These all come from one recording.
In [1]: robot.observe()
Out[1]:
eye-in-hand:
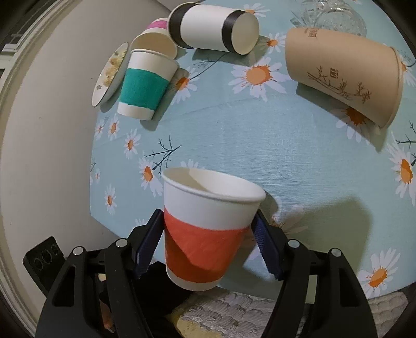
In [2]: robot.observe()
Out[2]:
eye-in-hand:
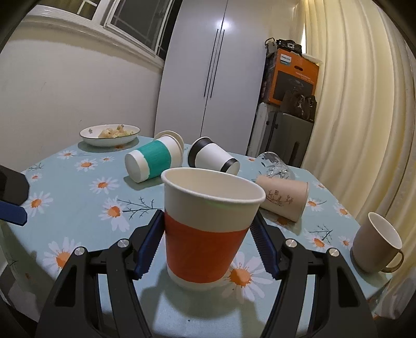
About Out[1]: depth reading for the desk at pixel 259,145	0.134 metres
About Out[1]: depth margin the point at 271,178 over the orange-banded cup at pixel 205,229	0.042 metres
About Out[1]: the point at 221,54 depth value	0.160 metres
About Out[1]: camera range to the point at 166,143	0.198 metres
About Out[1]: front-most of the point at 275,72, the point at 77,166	the point at 275,72
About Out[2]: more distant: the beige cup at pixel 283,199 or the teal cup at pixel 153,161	the teal cup
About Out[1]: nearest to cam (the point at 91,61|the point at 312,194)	the point at 312,194
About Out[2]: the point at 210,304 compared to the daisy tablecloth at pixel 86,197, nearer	the point at 210,304
